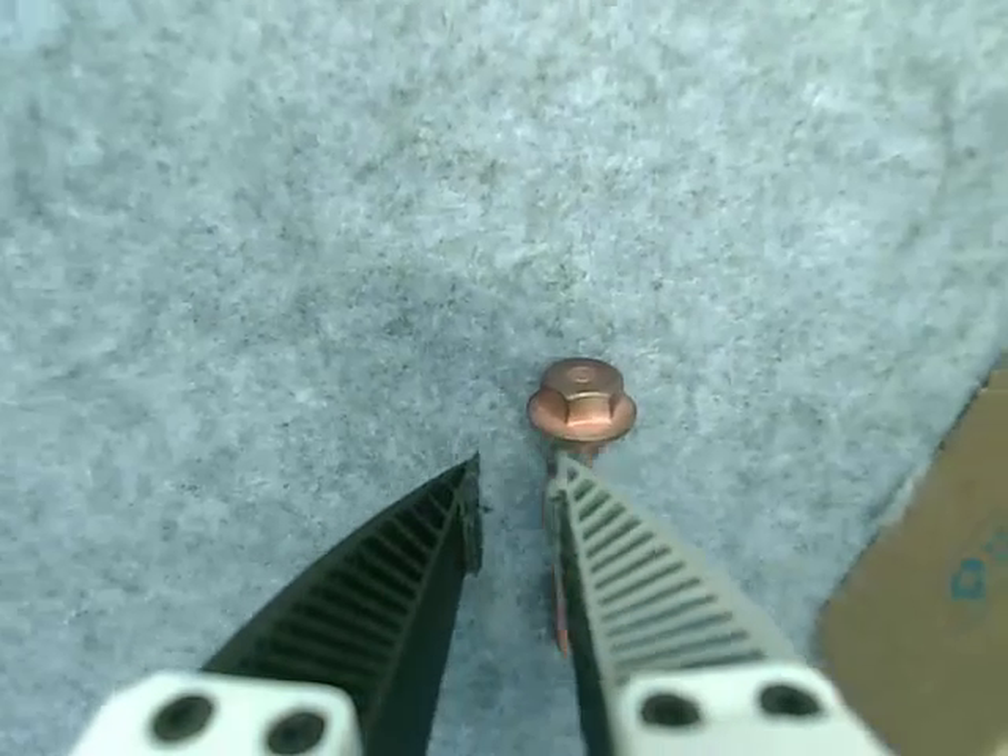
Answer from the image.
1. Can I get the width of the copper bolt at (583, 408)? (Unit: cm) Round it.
2 centimeters
